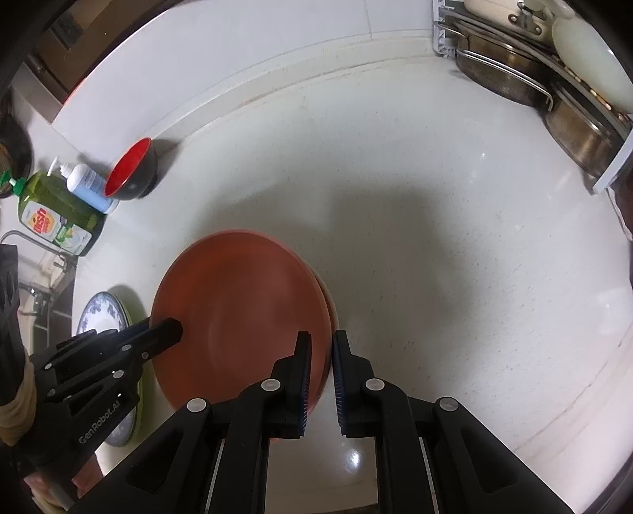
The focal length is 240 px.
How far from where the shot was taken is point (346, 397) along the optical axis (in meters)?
0.07

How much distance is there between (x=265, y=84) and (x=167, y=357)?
0.41m

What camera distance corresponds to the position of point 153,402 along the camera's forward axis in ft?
0.64

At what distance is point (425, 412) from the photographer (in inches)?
2.52

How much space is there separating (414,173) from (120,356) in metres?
0.27

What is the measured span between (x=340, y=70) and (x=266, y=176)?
0.881ft

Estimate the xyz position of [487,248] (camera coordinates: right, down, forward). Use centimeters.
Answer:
(14.4, -2.0, 17.2)

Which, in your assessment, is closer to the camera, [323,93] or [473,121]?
[473,121]

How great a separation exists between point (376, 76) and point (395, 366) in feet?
1.34

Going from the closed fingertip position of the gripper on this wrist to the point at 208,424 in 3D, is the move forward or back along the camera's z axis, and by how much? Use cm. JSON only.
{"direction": "back", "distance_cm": 7.2}

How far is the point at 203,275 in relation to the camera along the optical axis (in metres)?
0.15

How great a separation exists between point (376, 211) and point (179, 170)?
0.31 m

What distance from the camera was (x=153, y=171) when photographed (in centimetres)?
29.8

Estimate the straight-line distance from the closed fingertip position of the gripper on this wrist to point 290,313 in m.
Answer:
0.03

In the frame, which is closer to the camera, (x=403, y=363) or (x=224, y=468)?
(x=224, y=468)

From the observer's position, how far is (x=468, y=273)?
0.17 metres

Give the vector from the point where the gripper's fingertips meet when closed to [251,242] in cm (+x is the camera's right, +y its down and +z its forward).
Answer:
(-4.1, -5.4, 0.9)

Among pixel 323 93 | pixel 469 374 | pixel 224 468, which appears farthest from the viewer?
pixel 323 93

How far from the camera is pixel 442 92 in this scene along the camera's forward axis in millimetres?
251

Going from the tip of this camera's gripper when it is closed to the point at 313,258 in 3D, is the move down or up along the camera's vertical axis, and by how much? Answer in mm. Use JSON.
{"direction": "up", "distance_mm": 47}

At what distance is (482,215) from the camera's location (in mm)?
183

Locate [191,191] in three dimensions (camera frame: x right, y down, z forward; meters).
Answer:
(-0.175, -0.109, 0.284)

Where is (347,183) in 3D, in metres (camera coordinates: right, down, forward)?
(0.027, -0.086, 0.226)

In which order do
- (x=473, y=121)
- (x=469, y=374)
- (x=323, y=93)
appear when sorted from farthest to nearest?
(x=323, y=93)
(x=473, y=121)
(x=469, y=374)

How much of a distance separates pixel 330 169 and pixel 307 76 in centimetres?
24.6

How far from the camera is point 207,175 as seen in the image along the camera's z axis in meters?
0.29
